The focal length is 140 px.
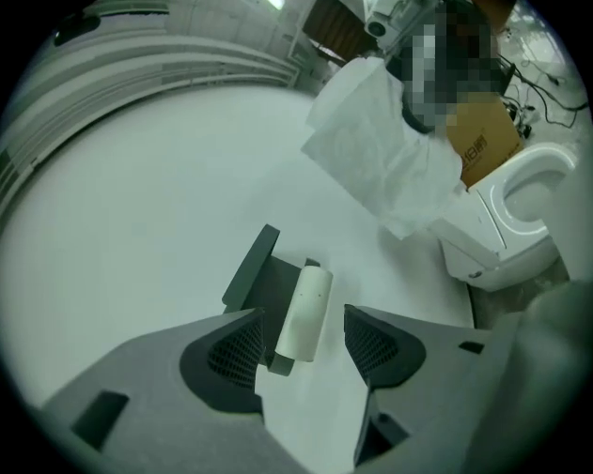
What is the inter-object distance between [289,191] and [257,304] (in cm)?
28.2

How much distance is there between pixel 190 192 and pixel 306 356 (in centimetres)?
36.4

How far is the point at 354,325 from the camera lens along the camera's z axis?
0.071 m

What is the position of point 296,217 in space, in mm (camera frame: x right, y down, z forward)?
(0, -46, 327)

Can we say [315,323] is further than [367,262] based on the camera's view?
No

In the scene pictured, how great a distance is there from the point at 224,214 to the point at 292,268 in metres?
0.175

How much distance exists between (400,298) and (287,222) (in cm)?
36.0

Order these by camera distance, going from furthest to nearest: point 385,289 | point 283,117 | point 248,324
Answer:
point 283,117
point 385,289
point 248,324

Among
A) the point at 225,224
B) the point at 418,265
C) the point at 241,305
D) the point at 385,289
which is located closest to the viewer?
the point at 241,305

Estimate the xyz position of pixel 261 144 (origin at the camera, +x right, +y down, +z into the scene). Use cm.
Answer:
(-13.1, -34.5, 46.5)

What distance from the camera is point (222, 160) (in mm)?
356

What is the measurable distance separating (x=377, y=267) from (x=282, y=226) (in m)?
0.264

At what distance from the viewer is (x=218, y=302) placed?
0.629 feet

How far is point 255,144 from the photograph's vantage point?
45.5cm

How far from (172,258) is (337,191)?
0.462m

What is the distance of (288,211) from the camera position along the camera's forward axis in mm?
327

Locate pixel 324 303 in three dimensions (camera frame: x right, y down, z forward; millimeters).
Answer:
(33, 79, 157)

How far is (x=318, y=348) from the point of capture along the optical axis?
0.206 meters

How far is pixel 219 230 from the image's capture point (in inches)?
9.85

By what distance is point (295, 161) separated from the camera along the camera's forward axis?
0.462 metres

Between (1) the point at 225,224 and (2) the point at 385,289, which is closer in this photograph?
(1) the point at 225,224

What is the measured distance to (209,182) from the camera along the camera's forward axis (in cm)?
29.9

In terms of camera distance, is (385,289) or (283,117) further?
(283,117)
